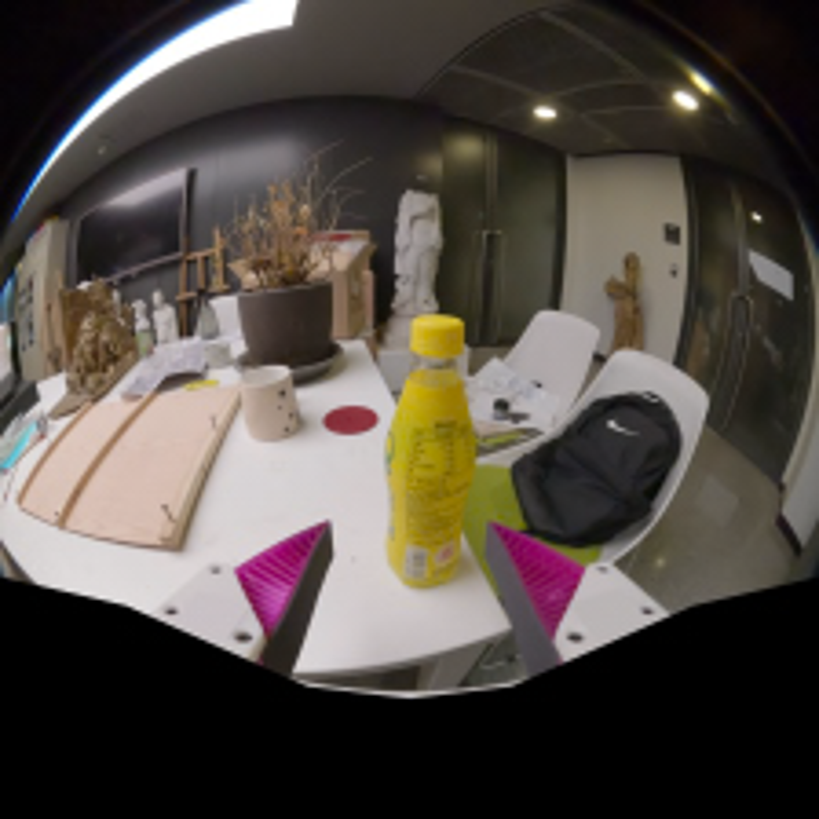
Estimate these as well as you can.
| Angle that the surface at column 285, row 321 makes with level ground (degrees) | 86° |
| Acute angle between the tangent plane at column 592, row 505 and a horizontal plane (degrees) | 43° |
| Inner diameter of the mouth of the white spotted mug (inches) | 3.2 in |
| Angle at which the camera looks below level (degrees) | 27° |
